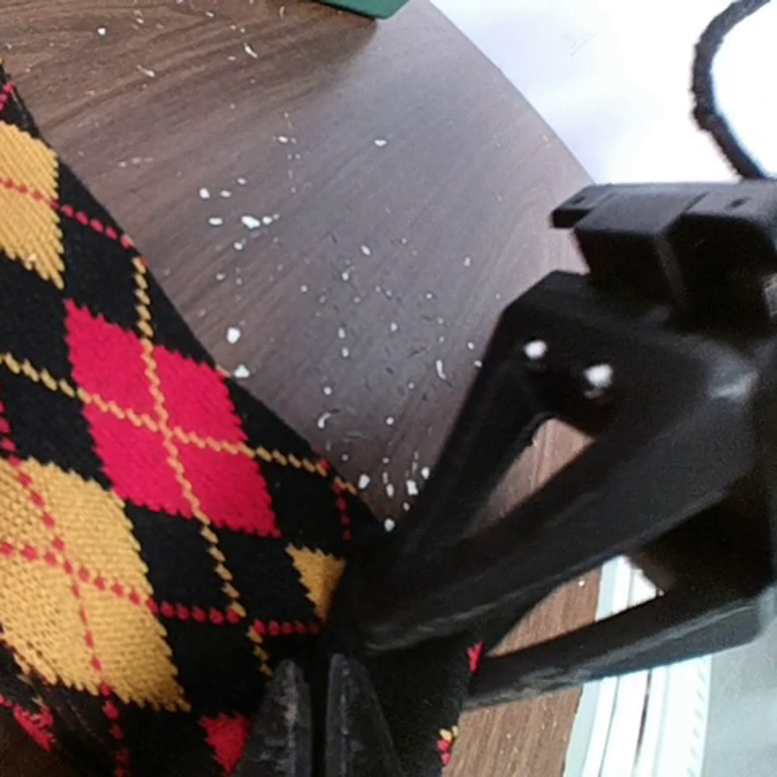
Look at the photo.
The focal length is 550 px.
What left/right and up/down correction puts the argyle sock at (47, 518) dead ahead of the jaws?
Answer:
Go 4.1 centimetres left and 3.9 centimetres up.
